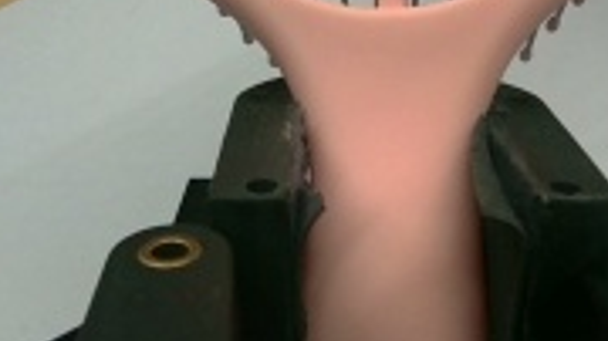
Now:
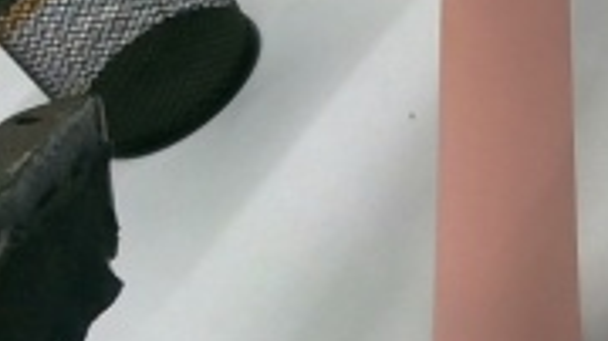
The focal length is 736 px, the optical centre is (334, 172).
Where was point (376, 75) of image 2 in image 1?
out of view
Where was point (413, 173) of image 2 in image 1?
out of view
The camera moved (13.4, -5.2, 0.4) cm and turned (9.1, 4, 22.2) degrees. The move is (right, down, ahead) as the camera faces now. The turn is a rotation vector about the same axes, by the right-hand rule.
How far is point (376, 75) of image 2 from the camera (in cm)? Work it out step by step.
Match in image 1: out of view, so can't triangulate
Estimated depth: about 24.9 cm
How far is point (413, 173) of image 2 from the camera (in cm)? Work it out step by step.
Match in image 1: out of view, so can't triangulate
Estimated depth: about 21.2 cm
